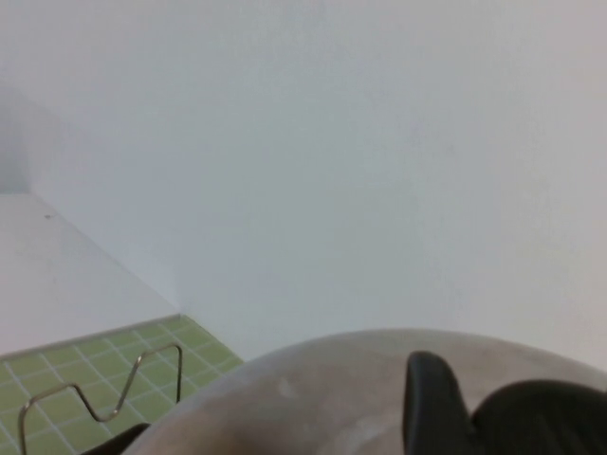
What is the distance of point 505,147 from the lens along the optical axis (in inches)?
16.79

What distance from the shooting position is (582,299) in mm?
417

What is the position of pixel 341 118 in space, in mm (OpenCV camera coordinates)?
(37, -110, 524)

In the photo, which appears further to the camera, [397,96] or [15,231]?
[15,231]

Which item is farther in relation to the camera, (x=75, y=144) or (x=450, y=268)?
(x=75, y=144)

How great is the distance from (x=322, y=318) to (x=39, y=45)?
62.0 cm

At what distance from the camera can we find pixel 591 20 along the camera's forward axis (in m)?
0.365

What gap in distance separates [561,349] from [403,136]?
0.207m

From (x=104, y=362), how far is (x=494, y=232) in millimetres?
453

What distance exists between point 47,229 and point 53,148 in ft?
0.437

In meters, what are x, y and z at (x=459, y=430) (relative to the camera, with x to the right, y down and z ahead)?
(0.024, 0.028, 0.087)

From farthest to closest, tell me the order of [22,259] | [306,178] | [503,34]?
[22,259] → [306,178] → [503,34]

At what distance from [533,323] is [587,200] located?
0.108 metres

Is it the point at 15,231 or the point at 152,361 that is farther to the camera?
the point at 15,231

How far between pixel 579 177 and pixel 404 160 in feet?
0.460

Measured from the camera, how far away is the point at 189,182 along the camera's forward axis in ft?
2.354

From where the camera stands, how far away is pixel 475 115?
1.428 feet

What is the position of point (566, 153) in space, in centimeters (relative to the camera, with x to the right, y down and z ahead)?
(18.2, -6.0, 39.8)

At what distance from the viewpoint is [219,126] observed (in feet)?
2.123

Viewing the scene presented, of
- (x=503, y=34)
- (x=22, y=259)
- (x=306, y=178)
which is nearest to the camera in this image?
(x=503, y=34)

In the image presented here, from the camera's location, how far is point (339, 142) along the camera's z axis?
53.3cm

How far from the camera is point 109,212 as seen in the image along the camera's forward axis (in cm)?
87.5

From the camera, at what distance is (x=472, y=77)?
42.8 centimetres
